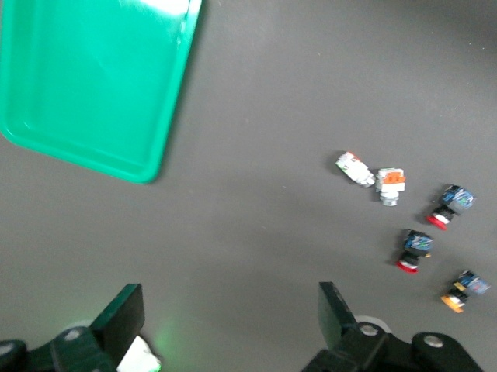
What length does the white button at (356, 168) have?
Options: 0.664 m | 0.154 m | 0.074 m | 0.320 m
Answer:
0.074 m
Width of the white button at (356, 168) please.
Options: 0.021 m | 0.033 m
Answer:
0.033 m
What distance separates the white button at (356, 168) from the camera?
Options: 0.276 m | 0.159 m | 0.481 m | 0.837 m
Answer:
0.481 m
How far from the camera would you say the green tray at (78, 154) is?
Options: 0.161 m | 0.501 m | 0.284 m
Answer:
0.501 m
